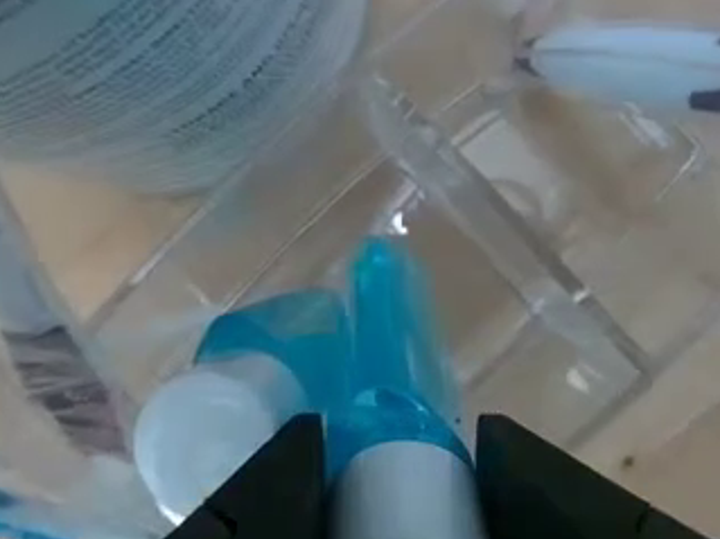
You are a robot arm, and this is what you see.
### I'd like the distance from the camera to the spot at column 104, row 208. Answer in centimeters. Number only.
19.9

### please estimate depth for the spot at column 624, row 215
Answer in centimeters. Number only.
18.5

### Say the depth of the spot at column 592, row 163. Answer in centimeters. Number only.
18.5

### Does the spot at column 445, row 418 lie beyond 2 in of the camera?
Yes.

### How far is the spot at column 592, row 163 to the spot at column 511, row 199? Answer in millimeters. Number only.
21

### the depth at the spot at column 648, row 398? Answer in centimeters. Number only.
18.7

